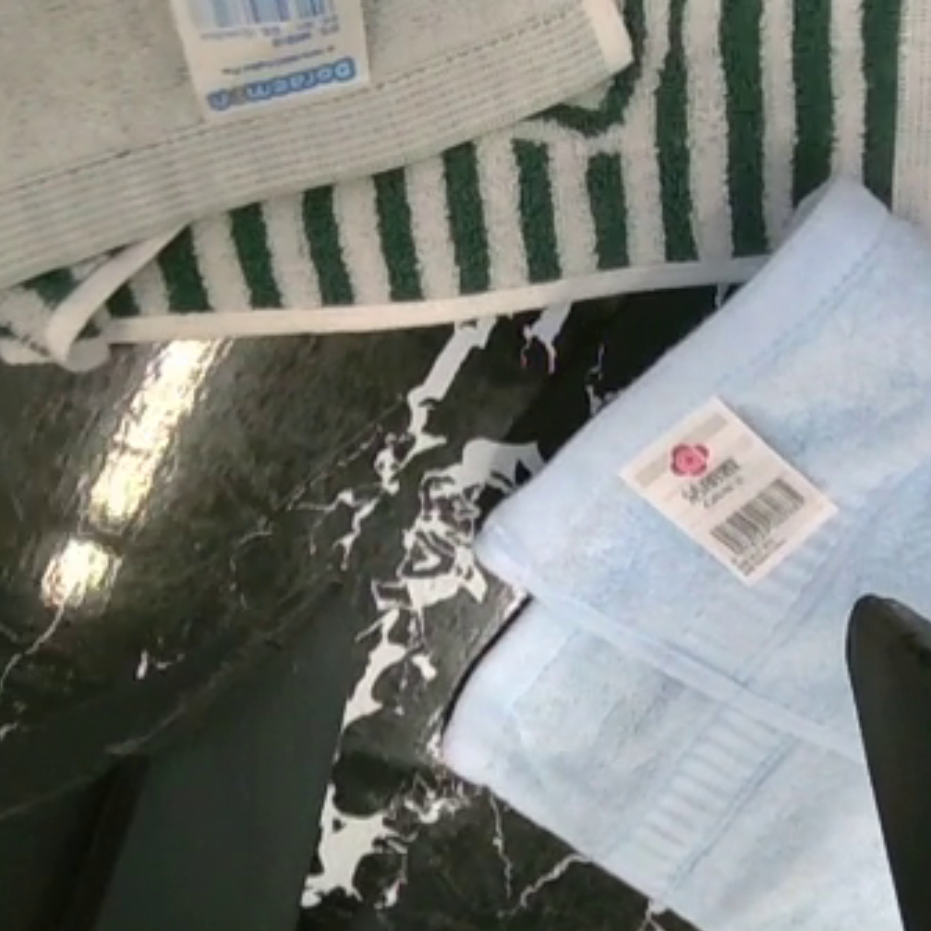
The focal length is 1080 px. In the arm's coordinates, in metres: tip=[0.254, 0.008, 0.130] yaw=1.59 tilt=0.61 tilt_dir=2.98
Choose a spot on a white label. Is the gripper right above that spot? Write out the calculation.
White label: at (267, 6)
Where the gripper would land: (550, 460)
Error right in the image ≈ -0.054 m
Error up in the image ≈ 0.091 m
Image right, in the arm's axes = (cos(yaw), sin(yaw)) = (cos(1.59), sin(1.59)) = (-0.019, 1.000)
Image up, in the arm's axes = (-sin(yaw), cos(yaw)) = (-1.000, -0.019)
Move = error right × image right + error up × image up = -0.054 × (-0.019, 1.000) + 0.091 × (-1.000, -0.019) = (-0.090, -0.056) m
Target = tip + move = (0.254, 0.008) + (-0.090, -0.056) = (0.164, -0.048) m
Distance to move = √((-0.090)² + (-0.056)²) = 0.106 m
Lined up (within 0.02 m)? 0.106 ≥ 0.02, so no
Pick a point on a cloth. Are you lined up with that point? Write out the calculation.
Cloth: at (660, 710)
Where the gripper would land: (550, 460)
Error right in the image ≈ 0.032 m
Error up in the image ≈ -0.075 m
Image right, in the arm's axes = (cos(yaw), sin(yaw)) = (cos(1.59), sin(1.59)) = (-0.019, 1.000)
Image up, in the arm's axes = (-sin(yaw), cos(yaw)) = (-1.000, -0.019)
Move = error right × image right + error up × image up = 0.032 × (-0.019, 1.000) + (-0.075) × (-1.000, -0.019) = (0.074, 0.033) m
Target = tip + move = (0.254, 0.008) + (0.074, 0.033) = (0.328, 0.041) m
Distance to move = √(0.074² + 0.033²) = 0.081 m
Lined up (within 0.02 m)? 0.081 ≥ 0.02, so no
